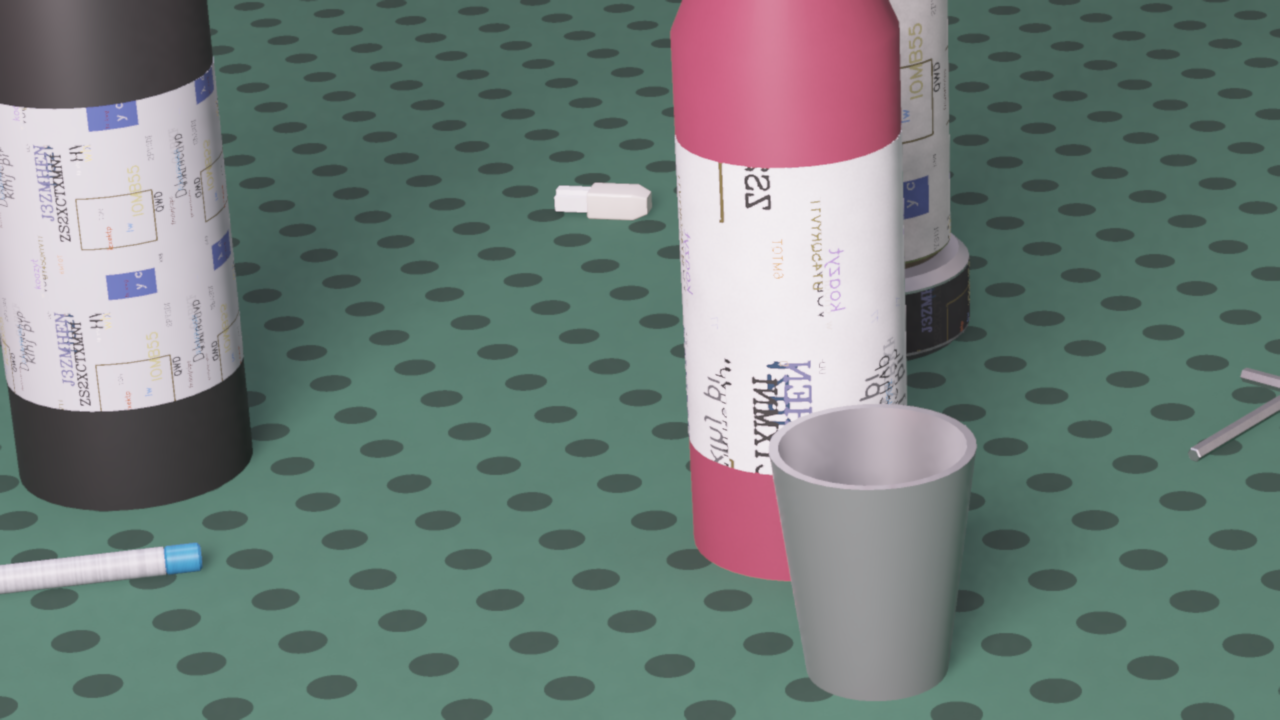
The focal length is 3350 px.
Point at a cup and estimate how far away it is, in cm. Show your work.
Position in the image: (874, 542)
Edges: (872, 404), (872, 700)
Span in the image = 700 - 404 = 296 px
True span: about 9.6 cm
Depth = focal length * true span / span in the image = 3350 * 9.6 / 296 = 108.6 cm
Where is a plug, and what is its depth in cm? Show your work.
Position in the image: (605, 201)
Edges: (555, 199), (651, 203)
Span in the image = sqrt((651 - 555)^2 + (203 - 199)^2) = 96 px
True span: about 4.3 cm
Depth = focal length * true span / span in the image = 3350 * 4.3 / 96 = 150.1 cm
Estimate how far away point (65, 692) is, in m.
1.100
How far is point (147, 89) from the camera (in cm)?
117.4
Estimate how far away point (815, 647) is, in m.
1.071
